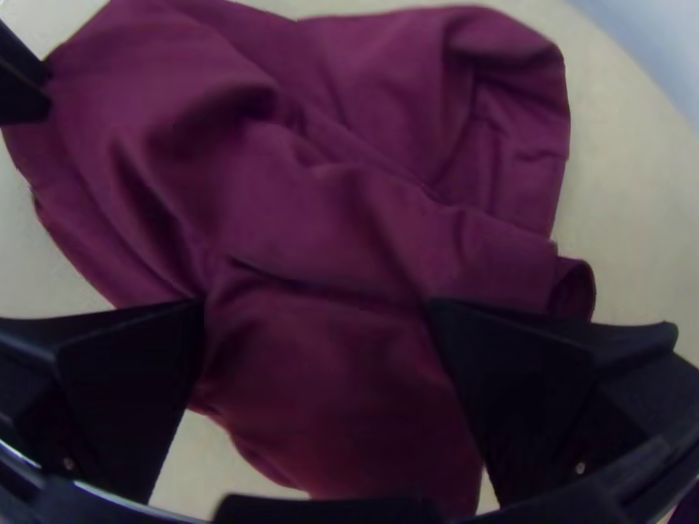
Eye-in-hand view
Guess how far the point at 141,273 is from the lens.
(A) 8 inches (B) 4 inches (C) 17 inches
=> (B)
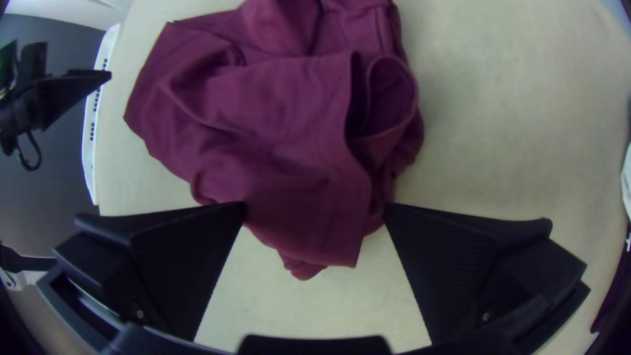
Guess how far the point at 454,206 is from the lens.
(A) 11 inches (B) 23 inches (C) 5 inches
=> (C)
